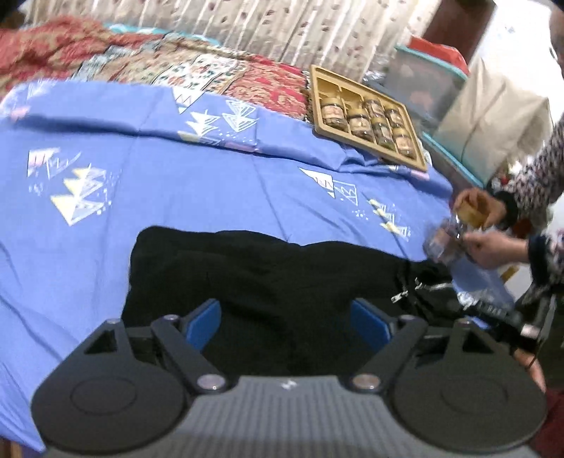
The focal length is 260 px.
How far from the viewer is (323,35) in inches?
42.66

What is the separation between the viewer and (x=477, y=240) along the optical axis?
407mm

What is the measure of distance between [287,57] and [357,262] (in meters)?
1.292

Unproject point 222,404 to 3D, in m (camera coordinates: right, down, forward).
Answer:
(-0.016, 0.038, 0.052)

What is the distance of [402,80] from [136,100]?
1.284 metres

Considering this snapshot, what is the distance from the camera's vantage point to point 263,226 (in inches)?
15.65

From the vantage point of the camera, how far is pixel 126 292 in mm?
236

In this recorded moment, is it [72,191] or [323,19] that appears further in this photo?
[323,19]

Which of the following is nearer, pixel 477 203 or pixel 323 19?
pixel 477 203

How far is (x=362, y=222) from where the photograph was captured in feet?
1.638

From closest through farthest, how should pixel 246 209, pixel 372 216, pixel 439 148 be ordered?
1. pixel 246 209
2. pixel 372 216
3. pixel 439 148

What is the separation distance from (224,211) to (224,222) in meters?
0.025

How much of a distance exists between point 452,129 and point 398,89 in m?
0.519

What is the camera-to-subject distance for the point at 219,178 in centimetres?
44.7

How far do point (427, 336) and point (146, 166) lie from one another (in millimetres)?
462

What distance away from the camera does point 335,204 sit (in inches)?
20.29

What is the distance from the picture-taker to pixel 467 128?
2.444ft

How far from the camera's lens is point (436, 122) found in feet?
2.994

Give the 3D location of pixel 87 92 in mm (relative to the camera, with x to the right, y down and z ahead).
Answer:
(-482, -358, 410)

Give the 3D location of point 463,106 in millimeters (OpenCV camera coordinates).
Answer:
(673, -521, 744)

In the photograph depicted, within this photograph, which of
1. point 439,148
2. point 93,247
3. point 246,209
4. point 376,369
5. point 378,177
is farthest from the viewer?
point 439,148

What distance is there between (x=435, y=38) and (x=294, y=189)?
155.3cm
